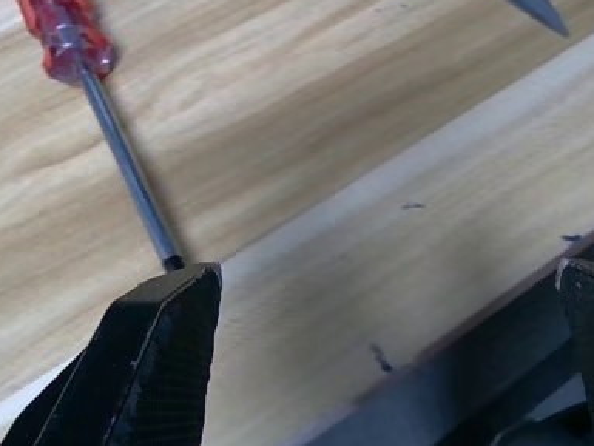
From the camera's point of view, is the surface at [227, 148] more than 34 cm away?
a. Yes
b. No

b. No

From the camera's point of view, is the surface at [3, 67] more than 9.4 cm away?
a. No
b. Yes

b. Yes

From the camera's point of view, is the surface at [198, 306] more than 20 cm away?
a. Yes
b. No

b. No

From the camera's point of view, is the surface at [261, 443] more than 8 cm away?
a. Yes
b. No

a. Yes

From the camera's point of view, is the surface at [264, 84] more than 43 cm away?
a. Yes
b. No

b. No

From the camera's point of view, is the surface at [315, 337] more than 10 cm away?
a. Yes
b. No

a. Yes

